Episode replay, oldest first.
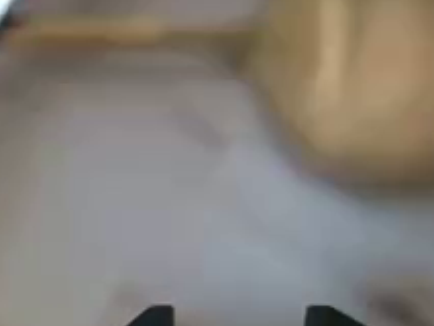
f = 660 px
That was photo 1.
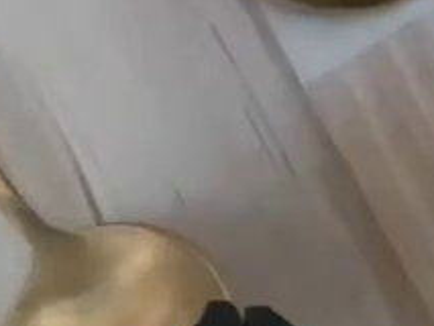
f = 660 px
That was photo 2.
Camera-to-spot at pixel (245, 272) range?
Approximately 11.2 cm.
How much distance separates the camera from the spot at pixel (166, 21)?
Approximately 11.5 cm.
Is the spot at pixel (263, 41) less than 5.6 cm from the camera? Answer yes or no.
No.
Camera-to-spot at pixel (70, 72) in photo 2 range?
Approximately 11.9 cm.
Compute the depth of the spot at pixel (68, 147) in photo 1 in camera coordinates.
Approximately 12.6 cm.
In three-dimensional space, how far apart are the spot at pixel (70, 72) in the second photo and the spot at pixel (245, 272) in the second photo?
Approximately 4.7 cm.
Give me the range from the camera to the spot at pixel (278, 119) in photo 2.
Approximately 11.1 cm.
